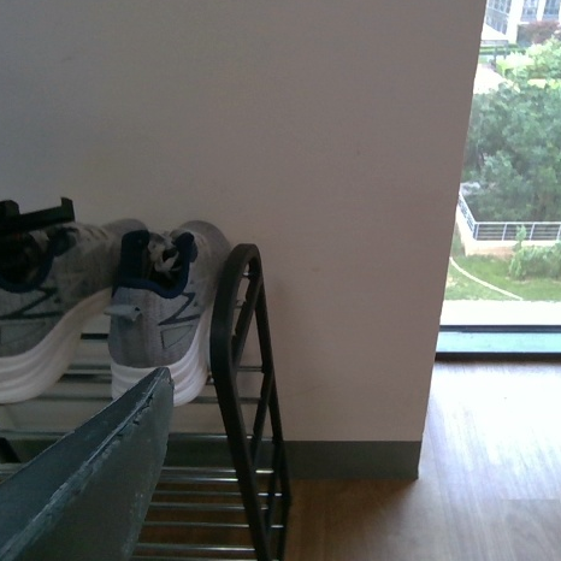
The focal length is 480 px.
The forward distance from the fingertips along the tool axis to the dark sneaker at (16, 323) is twenty-one centimetres.
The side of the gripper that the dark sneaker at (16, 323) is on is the left.
